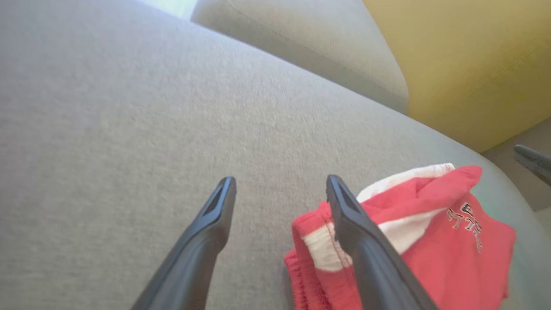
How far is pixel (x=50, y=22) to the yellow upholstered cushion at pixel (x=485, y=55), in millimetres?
725mm
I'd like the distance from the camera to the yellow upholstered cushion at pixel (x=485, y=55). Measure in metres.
0.476m
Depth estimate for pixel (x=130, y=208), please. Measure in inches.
5.1in
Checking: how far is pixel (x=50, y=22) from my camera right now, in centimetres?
17.1cm
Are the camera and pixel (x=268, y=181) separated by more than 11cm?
yes
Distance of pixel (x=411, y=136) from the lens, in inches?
13.6in
